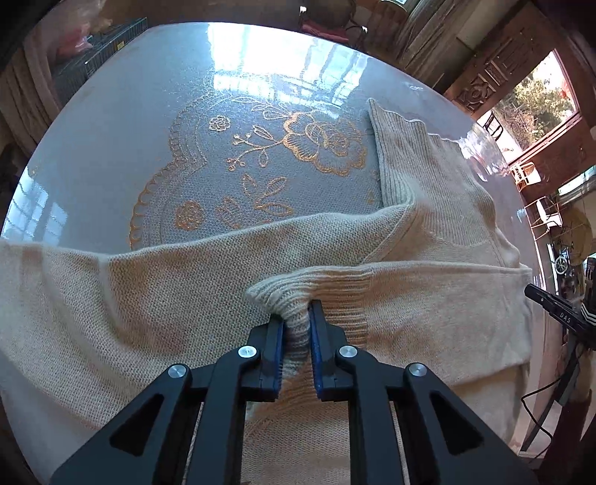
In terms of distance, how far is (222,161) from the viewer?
0.569ft

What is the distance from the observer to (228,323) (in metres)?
0.13

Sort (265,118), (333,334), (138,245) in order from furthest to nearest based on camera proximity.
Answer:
(265,118)
(138,245)
(333,334)

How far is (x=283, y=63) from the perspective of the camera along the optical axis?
245 mm

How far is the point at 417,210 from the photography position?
7.23 inches

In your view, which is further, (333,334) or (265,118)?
(265,118)

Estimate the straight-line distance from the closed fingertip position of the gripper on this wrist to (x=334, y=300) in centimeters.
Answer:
2.5

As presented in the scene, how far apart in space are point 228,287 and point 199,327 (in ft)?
0.10

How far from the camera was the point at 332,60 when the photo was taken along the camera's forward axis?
0.941 ft

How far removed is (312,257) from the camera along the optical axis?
5.97 inches

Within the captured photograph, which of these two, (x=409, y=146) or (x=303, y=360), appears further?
(x=409, y=146)

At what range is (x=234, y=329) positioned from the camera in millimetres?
130

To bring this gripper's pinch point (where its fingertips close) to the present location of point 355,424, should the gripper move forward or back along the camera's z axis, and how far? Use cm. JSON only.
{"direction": "back", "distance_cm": 8.0}

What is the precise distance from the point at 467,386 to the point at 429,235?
0.17 meters

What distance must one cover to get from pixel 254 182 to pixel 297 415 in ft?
0.57

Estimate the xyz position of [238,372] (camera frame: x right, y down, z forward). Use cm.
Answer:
(-1.9, 4.3, 6.9)

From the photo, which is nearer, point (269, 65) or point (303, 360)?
point (303, 360)

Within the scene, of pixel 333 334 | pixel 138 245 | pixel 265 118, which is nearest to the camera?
pixel 333 334

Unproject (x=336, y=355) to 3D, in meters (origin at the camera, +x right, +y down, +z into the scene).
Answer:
(0.016, 0.040, 0.079)

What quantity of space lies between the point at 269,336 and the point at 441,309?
0.520 feet

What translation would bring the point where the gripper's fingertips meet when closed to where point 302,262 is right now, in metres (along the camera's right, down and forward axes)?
(0.006, -0.026, 0.020)

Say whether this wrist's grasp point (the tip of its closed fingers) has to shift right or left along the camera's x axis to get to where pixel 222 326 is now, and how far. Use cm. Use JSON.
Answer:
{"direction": "left", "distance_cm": 4.3}

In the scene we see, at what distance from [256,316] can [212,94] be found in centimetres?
22.5

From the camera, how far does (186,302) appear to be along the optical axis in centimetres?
12.7

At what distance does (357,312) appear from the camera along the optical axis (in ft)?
0.46

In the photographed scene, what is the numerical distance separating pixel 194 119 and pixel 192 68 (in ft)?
0.37

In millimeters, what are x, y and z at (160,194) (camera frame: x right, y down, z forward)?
(-101, -42, 151)
